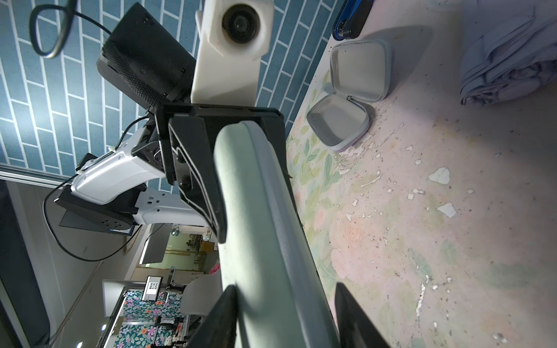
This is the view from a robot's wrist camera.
Q1. What movement along the gripper's own three axes takes its tips to the folded lilac umbrella at (x=507, y=66)?
a) right: 178 millimetres, up: 95 millimetres, forward: 116 millimetres b) left: 178 millimetres, down: 95 millimetres, forward: 116 millimetres c) left: 178 millimetres, up: 95 millimetres, forward: 116 millimetres d) right: 178 millimetres, down: 95 millimetres, forward: 116 millimetres
A1. a)

